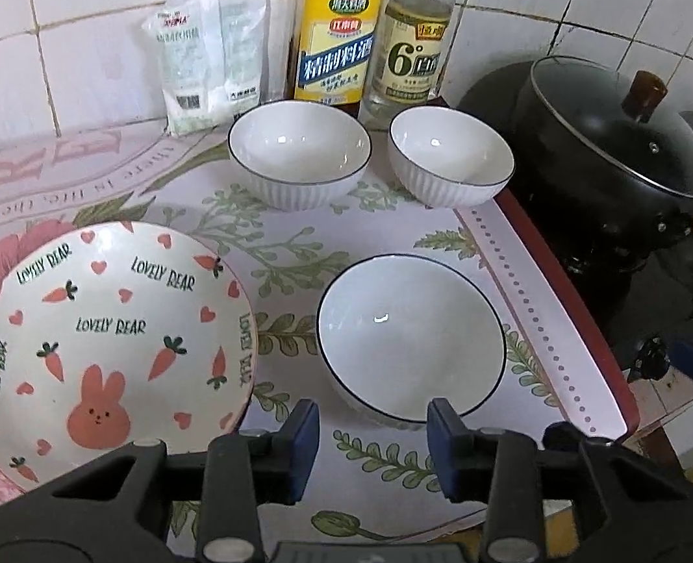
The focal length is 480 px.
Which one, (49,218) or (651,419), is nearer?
(49,218)

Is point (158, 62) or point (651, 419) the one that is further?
point (651, 419)

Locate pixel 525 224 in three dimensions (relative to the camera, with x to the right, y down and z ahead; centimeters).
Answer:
(17.9, -5.8, 46.1)

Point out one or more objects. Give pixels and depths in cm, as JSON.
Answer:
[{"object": "rabbit-and-carrot plate", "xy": [109, 344], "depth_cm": 30.0}, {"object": "large white bowl", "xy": [411, 344], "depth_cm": 34.8}, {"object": "black lidded pot", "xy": [615, 143], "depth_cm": 40.0}]

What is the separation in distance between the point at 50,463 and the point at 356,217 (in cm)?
32.0

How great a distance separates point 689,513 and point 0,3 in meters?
0.552

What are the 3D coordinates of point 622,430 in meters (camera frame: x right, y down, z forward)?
(0.227, 0.122, 0.340)

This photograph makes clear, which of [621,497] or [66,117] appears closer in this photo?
[621,497]

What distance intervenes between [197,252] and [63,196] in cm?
19.3

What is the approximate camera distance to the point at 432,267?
337mm

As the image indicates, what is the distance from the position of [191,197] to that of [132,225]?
3.86 inches

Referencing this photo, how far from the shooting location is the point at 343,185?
1.248 ft

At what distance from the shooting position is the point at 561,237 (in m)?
0.487

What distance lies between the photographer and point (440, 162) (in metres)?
0.470

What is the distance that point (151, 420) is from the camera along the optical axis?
27.5 cm

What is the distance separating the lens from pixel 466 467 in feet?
0.323

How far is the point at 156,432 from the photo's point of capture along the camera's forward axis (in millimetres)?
271

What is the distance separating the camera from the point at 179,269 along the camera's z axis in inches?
13.05
